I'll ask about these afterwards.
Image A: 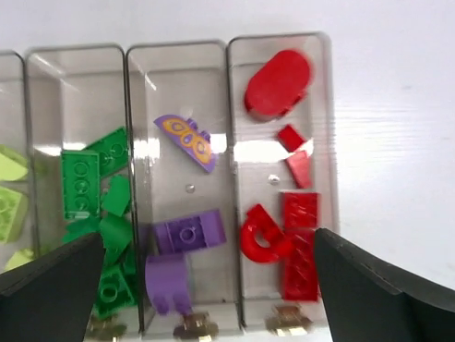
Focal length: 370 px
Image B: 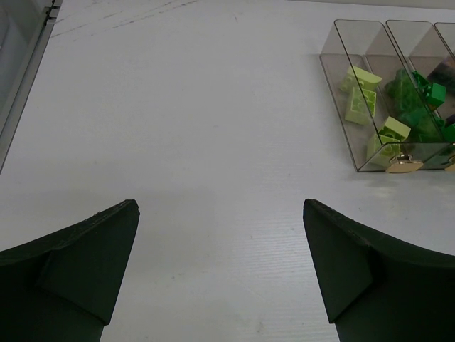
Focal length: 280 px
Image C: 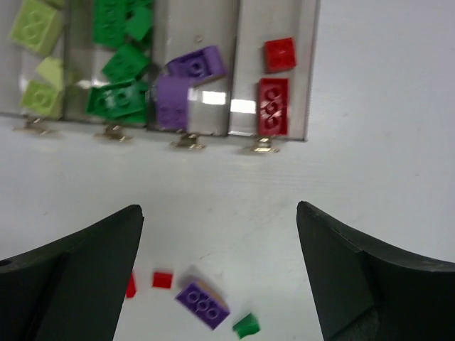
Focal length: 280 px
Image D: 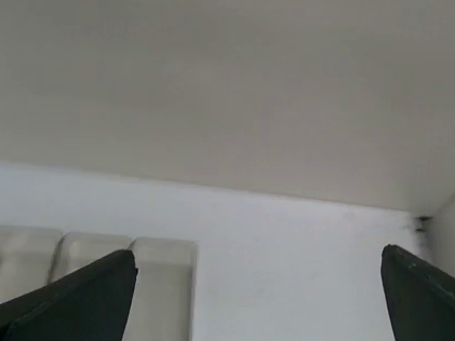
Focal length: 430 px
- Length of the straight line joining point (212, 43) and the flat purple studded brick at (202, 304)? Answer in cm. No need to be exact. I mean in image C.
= 31
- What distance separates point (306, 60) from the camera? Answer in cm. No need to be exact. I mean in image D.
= 48
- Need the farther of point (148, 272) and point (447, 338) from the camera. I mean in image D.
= point (148, 272)
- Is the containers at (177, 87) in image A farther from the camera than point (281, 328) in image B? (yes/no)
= yes
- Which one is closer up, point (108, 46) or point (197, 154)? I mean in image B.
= point (197, 154)
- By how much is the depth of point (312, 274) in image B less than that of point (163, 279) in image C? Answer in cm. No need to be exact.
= 5
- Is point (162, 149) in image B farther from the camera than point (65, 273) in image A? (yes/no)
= yes
